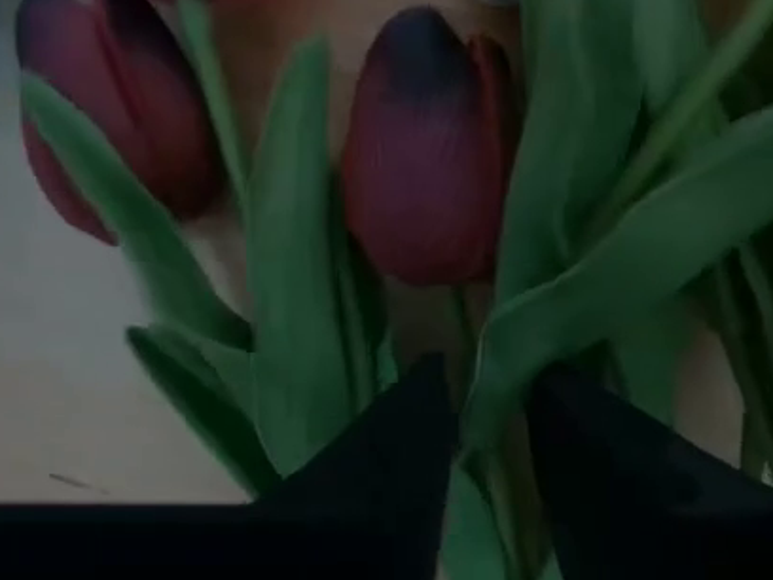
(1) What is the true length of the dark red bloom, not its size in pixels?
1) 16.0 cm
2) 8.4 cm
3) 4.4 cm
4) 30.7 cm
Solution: 3
